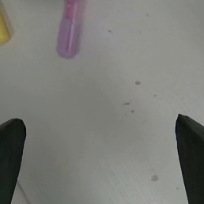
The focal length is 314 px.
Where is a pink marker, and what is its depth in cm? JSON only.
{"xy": [70, 27], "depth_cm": 37.6}
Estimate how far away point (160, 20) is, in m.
0.351
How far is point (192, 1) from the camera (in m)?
0.340
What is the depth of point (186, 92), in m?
0.340
